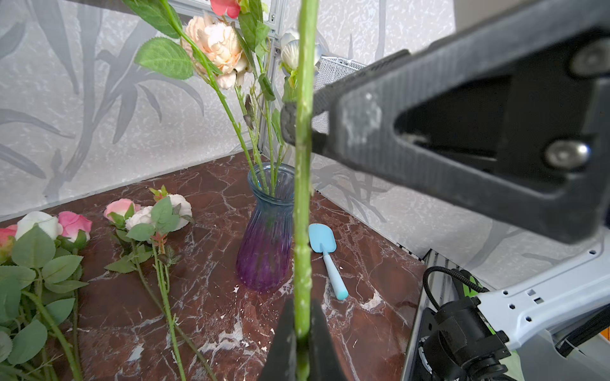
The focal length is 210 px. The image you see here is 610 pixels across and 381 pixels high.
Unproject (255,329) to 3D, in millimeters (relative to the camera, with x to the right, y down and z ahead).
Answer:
(-84, 226, 370)

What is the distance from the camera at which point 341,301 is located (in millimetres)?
450

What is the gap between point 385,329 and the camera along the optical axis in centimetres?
42.8

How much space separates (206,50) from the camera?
26.7 centimetres

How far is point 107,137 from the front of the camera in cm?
50.6

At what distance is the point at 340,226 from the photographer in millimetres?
632

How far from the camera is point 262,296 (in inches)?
16.41

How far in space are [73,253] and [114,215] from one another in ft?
0.265

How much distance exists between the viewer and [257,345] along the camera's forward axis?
0.352 metres

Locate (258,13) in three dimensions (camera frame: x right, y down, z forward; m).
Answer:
(-0.055, -0.201, 0.260)

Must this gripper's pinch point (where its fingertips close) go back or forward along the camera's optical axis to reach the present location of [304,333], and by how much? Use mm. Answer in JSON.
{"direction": "back", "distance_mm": 21}

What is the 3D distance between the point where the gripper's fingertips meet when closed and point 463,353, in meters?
0.354

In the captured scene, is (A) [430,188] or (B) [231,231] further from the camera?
(B) [231,231]

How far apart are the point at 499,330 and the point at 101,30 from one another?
0.828m

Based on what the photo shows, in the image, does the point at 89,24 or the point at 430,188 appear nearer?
the point at 430,188

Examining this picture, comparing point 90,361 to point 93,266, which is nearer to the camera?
point 90,361

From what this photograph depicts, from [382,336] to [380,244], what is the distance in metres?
0.242

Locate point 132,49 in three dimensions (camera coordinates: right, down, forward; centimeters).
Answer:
(-37.6, -28.9, 47.0)

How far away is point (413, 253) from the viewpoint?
0.691 meters

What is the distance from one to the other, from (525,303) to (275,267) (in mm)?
370

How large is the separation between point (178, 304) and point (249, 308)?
12.1 cm

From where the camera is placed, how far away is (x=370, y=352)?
0.388 metres

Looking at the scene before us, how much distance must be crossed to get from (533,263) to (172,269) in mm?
823

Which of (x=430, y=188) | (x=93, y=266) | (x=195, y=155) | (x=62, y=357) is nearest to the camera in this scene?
(x=430, y=188)

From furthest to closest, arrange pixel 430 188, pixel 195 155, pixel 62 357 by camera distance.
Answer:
1. pixel 195 155
2. pixel 62 357
3. pixel 430 188

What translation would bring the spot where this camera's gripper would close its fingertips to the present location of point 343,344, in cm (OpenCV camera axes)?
(7.3, 21.1, 29.3)

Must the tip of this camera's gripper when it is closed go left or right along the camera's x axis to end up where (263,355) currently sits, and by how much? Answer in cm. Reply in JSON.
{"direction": "left", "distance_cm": 6.4}
